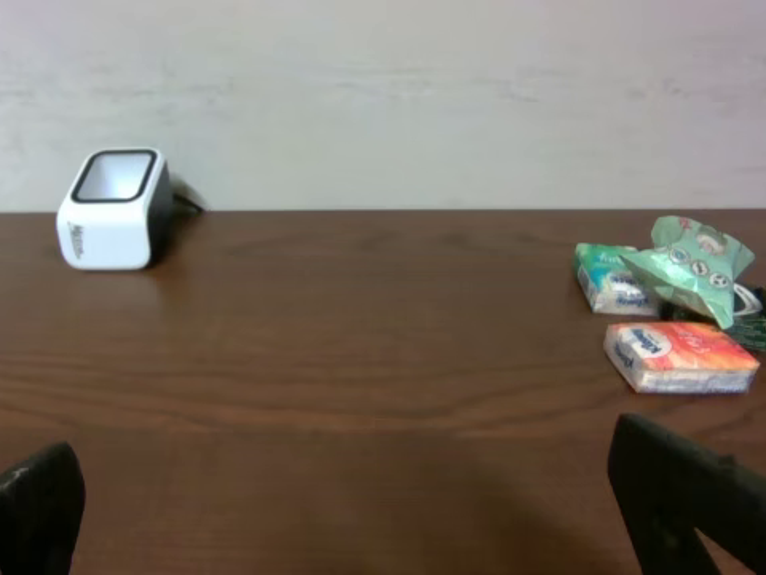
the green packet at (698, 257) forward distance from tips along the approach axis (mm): 274
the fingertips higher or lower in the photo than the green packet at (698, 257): lower
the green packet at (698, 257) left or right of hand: right
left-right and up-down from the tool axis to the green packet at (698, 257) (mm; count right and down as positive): (263, 64)
